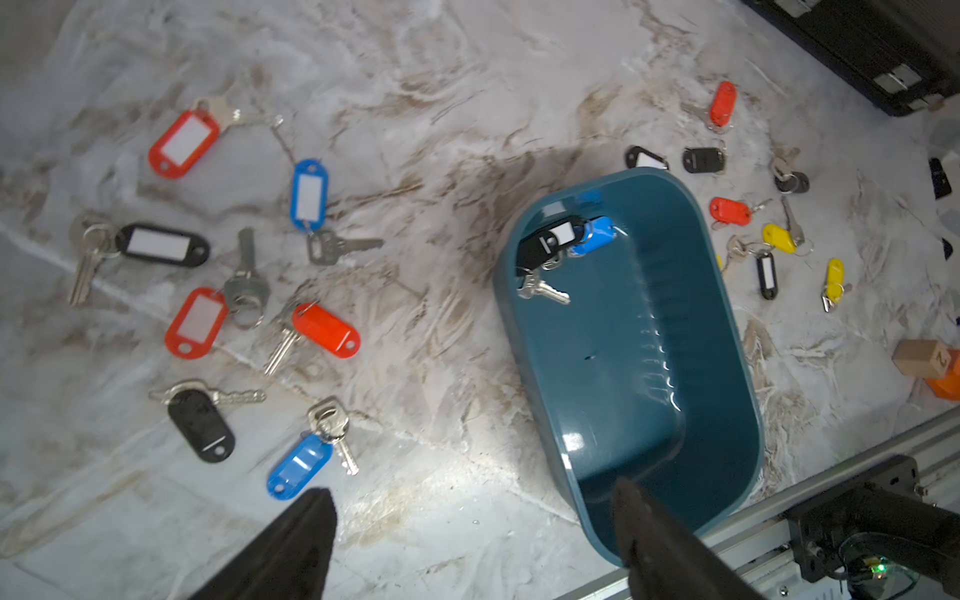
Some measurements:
The sideways direction that takes the gripper away from the black-tagged key at (148, 242) is right.
the on-screen vertical direction for getting the silver key at (328, 417) to the black-tagged key at (148, 242) is up
To reach the black-tagged key at (148, 242), the blue-tagged key at (305, 461) would have to move horizontally in the image, toward the left.
Carrying the silver key at (328, 417) to the black-tagged key at (148, 242) means a horizontal move to the left in the frame.
The answer for where the blue-tagged key at (305, 461) is vertically in the image relative to the black-tagged key at (148, 242) is down.
